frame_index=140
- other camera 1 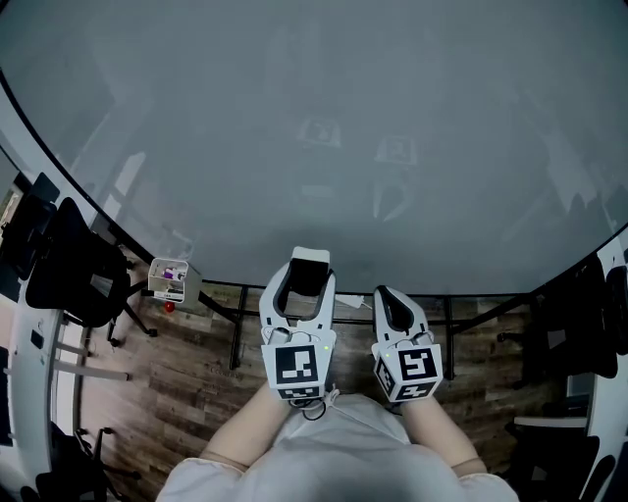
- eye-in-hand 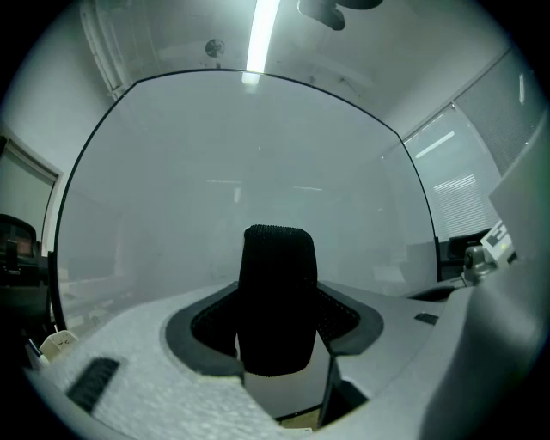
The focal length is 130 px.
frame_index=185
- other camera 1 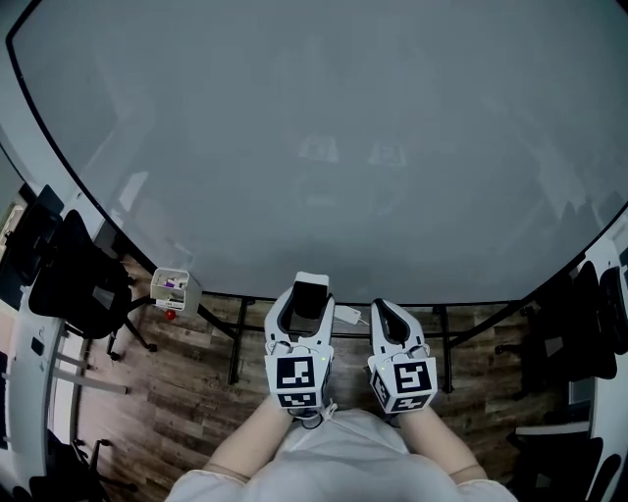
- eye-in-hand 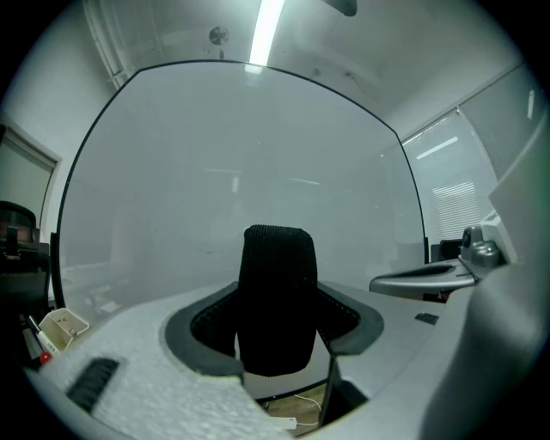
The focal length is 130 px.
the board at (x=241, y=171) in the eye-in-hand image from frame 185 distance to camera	192 mm
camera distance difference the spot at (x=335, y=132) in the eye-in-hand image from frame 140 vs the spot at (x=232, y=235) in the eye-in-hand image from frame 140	115 mm
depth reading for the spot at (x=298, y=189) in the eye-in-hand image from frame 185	216 mm
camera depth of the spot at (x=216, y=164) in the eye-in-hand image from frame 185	182 mm
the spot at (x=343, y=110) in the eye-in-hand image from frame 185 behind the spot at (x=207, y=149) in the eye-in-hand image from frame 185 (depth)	147 mm
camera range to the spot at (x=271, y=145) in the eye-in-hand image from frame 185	215 mm
